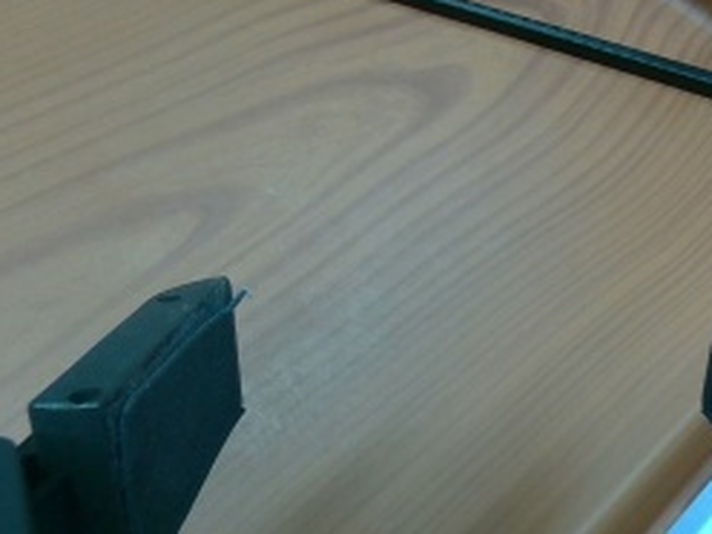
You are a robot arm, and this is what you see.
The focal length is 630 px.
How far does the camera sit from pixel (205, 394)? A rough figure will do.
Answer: 9 cm
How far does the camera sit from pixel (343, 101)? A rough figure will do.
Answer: 18 cm
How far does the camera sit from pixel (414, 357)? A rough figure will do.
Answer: 14 cm
